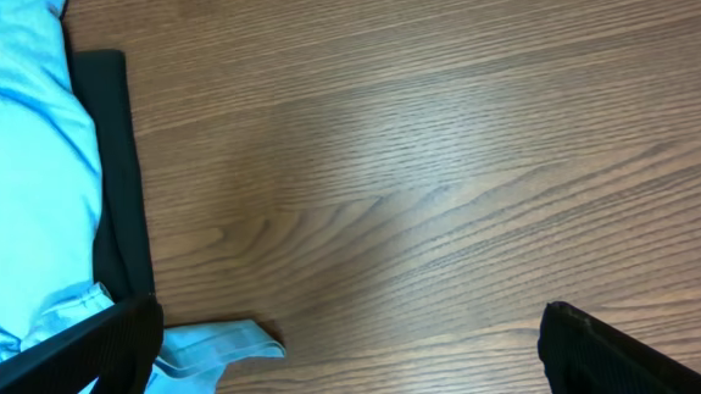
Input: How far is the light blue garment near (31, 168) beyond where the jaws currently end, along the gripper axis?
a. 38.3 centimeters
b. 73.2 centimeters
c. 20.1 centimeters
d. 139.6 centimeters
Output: c
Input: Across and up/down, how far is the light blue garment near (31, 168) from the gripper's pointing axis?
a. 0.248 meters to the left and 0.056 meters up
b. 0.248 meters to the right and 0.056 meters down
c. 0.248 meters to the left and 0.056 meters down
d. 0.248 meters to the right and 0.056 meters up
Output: c
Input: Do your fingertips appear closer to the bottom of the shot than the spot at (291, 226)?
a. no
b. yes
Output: b
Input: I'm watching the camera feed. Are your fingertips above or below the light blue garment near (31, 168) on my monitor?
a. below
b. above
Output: a
